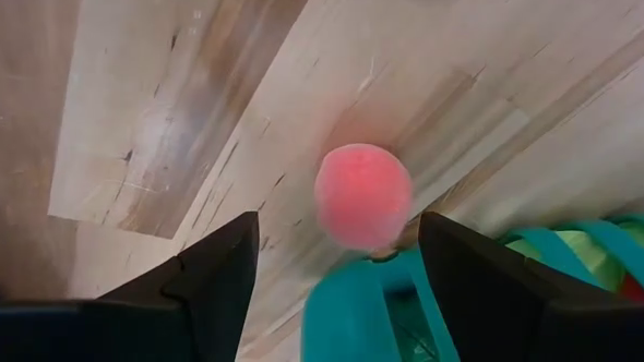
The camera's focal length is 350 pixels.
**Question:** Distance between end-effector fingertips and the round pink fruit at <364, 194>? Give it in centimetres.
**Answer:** About 1.5 centimetres

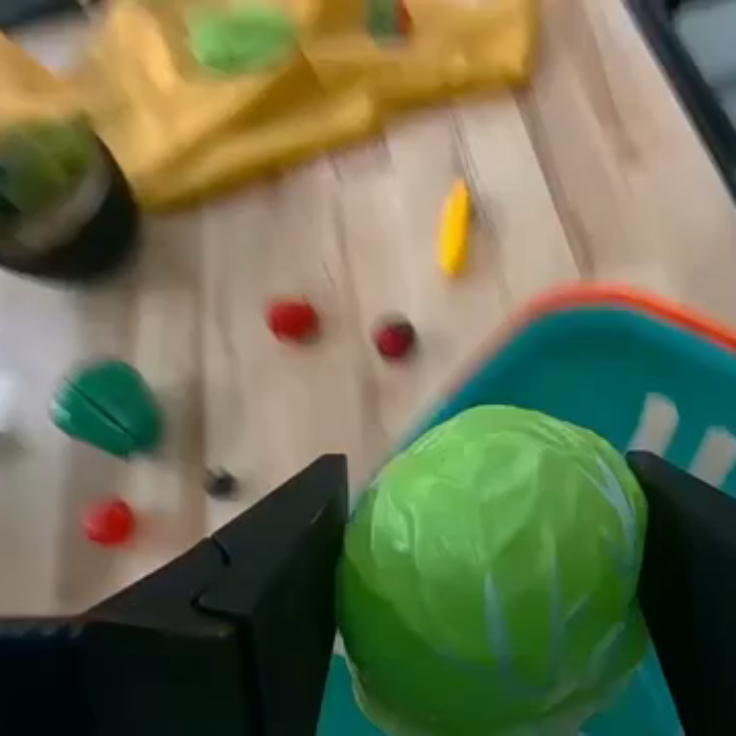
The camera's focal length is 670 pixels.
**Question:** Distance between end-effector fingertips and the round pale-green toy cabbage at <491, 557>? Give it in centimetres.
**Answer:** About 3.1 centimetres

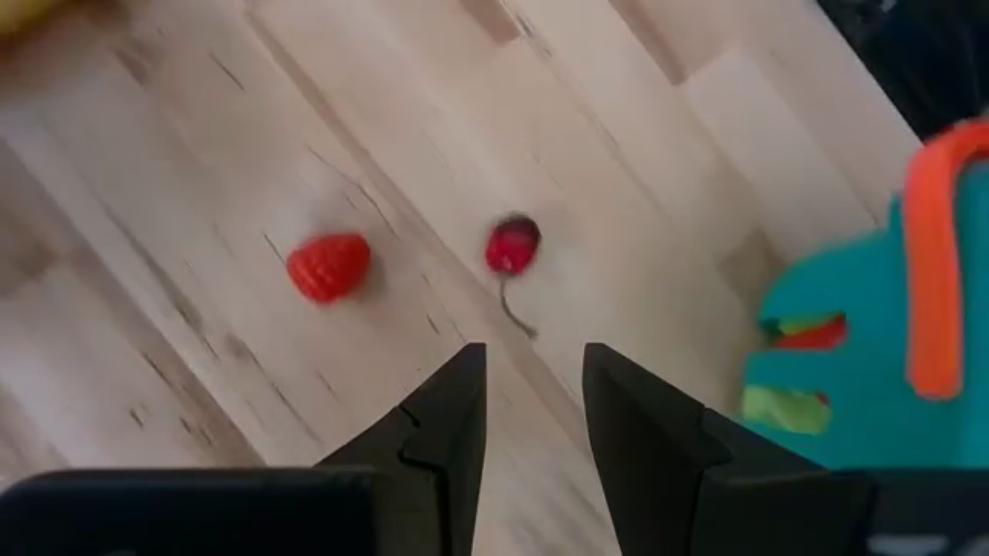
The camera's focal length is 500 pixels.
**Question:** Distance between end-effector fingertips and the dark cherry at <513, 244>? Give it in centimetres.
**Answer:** About 7.7 centimetres

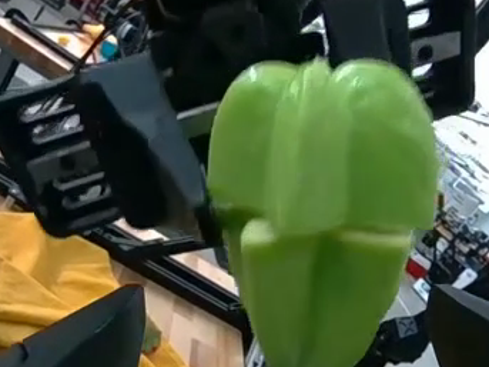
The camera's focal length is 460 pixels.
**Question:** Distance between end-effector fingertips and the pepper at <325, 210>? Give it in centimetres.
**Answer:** About 3.2 centimetres

